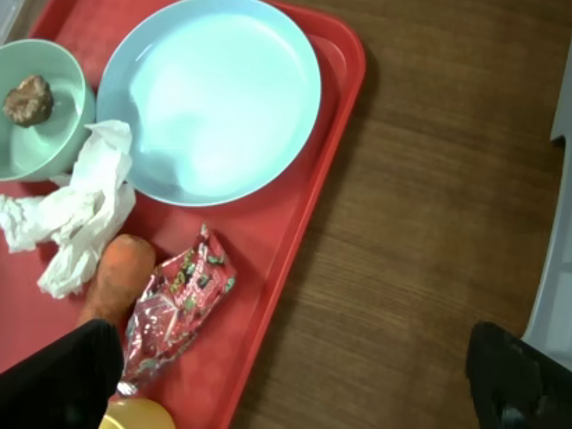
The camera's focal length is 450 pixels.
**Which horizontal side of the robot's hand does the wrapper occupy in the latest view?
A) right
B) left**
B) left

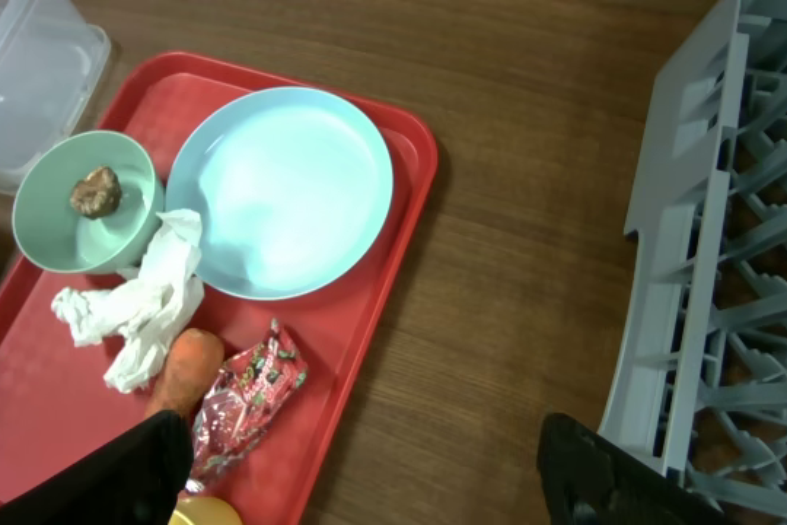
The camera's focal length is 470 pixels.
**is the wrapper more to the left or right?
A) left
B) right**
A) left

